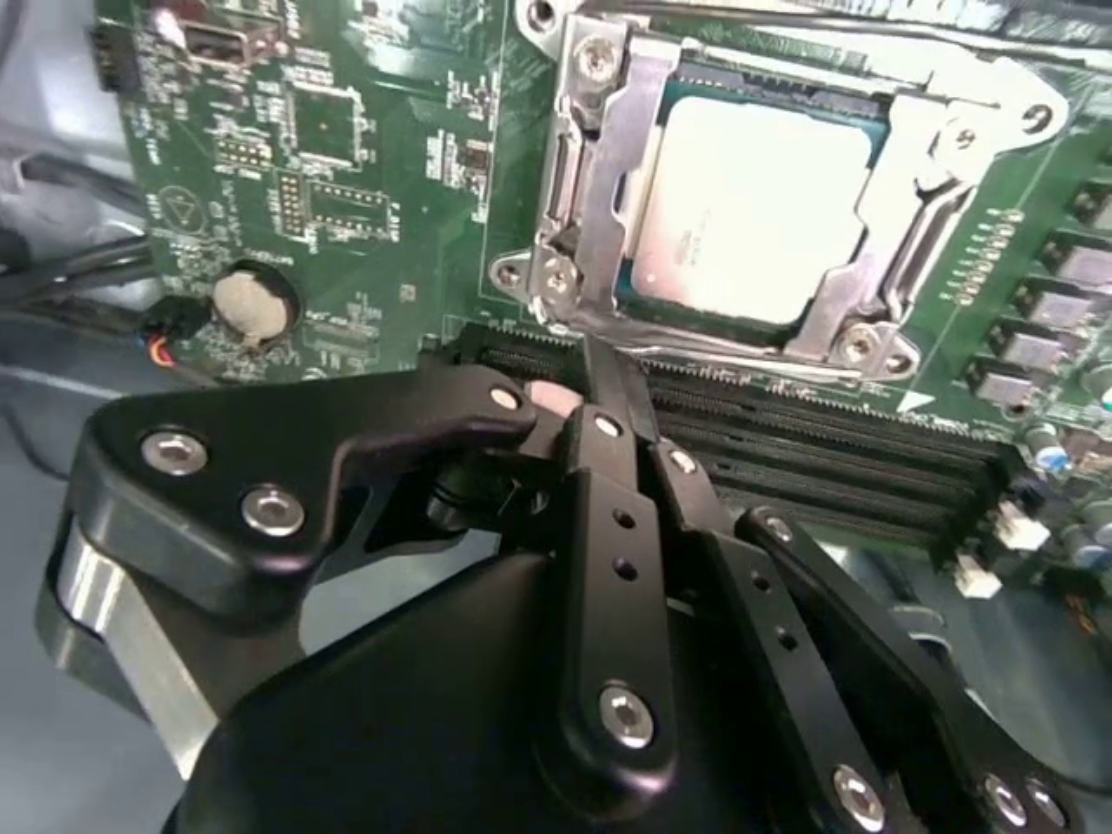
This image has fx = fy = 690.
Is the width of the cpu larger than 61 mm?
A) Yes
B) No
B)
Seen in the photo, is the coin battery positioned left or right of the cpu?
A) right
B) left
B)
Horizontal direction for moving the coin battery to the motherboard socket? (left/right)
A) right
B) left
A)
